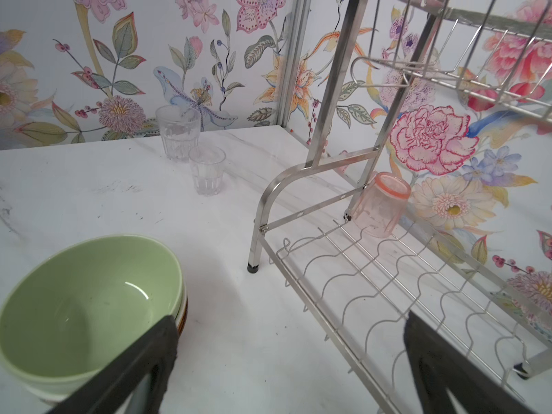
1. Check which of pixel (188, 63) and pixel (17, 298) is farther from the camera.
pixel (188, 63)
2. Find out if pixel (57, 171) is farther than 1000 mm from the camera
no
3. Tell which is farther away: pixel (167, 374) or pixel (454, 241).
pixel (454, 241)
